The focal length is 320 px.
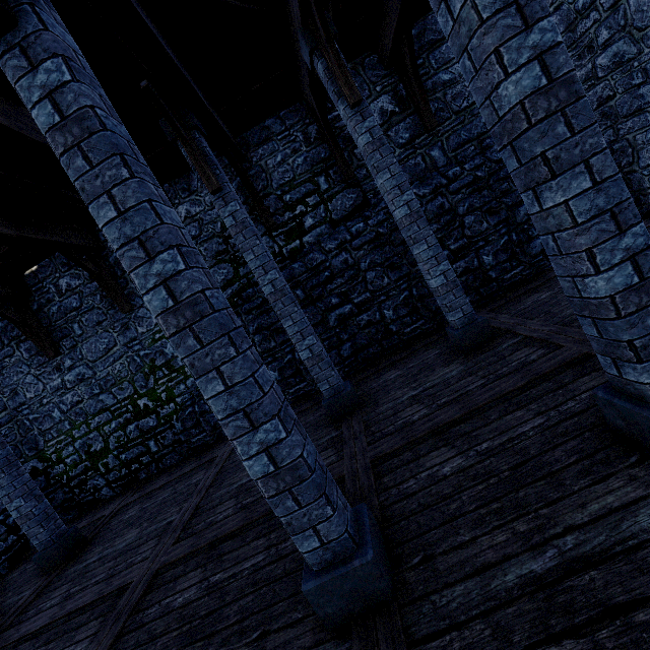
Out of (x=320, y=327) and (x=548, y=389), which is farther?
(x=320, y=327)

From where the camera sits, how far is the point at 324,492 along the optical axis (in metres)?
2.15

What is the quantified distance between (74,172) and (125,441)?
27.9 feet

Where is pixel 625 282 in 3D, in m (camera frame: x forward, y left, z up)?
(1.88, -1.73, 0.24)

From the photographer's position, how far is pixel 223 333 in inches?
79.8

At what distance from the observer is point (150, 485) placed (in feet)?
25.3

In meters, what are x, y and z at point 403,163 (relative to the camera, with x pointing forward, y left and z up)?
(7.26, -1.76, 3.62)

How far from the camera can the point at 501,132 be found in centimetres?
201

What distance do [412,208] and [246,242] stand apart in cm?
266

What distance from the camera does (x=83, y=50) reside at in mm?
3963

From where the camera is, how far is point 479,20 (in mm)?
1764

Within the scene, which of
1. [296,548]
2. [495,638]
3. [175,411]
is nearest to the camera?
[495,638]

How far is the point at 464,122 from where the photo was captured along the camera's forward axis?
7.11m

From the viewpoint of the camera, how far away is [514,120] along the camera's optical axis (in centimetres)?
186

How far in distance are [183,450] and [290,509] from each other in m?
7.44

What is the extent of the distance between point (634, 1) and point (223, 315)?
8.25 meters

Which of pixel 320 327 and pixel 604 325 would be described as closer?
pixel 604 325

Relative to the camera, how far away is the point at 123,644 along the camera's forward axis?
10.3 feet

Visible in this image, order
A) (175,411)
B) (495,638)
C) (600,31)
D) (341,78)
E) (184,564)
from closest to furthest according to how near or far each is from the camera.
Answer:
(495,638) → (184,564) → (341,78) → (600,31) → (175,411)

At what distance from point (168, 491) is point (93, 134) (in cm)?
686

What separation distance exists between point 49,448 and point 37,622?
17.8 ft

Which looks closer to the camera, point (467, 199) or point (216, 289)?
point (216, 289)

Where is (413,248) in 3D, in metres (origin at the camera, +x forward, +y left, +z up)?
(5.18, -1.42, 1.22)
